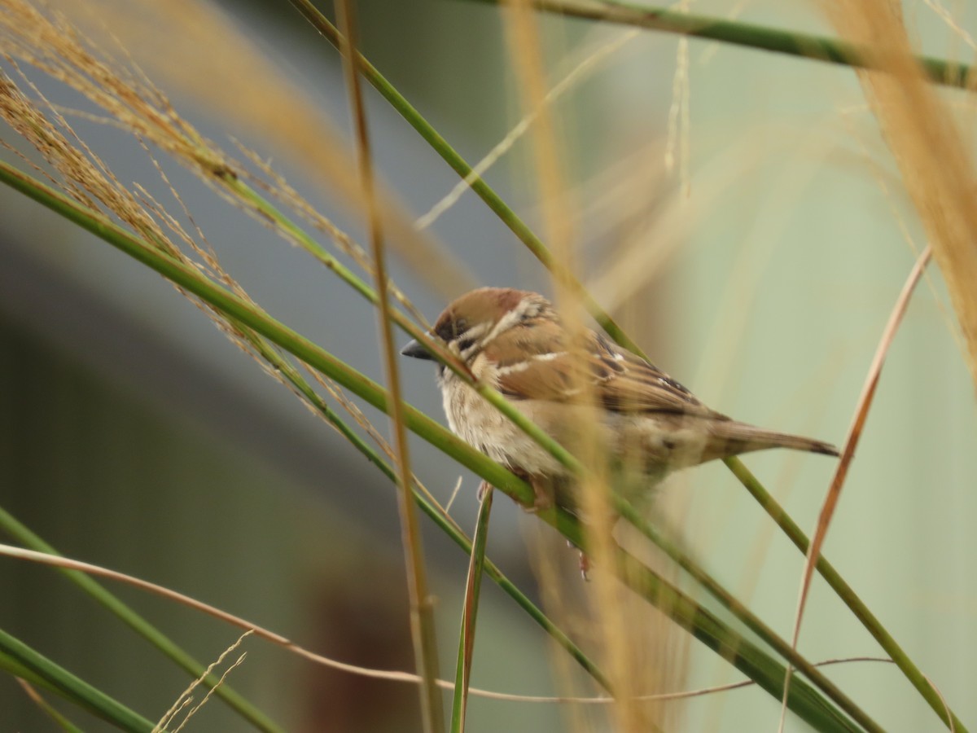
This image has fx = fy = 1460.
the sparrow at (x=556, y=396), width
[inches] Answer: 2 inches
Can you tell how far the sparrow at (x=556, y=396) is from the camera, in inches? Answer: 17 inches
